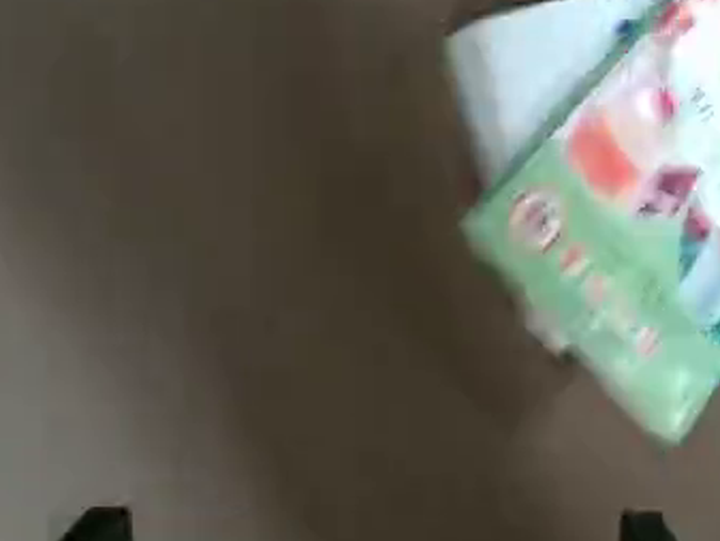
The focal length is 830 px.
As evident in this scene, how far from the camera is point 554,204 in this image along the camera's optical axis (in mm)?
412

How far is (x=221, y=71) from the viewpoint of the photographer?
0.396 meters

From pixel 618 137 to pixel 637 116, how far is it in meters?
0.016

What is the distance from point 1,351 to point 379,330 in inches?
7.09

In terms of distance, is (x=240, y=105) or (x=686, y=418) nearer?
(x=240, y=105)

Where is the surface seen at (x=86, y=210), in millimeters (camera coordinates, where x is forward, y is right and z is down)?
(390, -124, -28)

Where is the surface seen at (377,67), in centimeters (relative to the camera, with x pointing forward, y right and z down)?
(41.7, 0.9, -10.2)

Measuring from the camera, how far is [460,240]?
0.445 metres

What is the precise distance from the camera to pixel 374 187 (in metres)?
0.427

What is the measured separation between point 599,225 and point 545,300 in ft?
0.155

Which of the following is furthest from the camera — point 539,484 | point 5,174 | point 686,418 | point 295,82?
point 539,484

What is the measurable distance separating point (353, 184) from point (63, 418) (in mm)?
178

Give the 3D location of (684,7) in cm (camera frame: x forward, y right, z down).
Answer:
(41.1, 16.7, -13.6)

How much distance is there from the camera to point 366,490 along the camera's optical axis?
45.3 centimetres

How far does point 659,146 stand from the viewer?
0.418 meters

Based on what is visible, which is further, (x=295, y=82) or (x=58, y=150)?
(x=295, y=82)

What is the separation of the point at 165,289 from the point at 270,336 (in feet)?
0.186

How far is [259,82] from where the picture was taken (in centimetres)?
40.2

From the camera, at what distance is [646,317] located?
0.433 metres

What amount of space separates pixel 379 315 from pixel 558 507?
169 millimetres

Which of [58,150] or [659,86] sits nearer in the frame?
[58,150]

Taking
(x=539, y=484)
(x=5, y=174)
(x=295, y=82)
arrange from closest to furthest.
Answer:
(x=5, y=174), (x=295, y=82), (x=539, y=484)

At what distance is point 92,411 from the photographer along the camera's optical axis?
15.95 inches
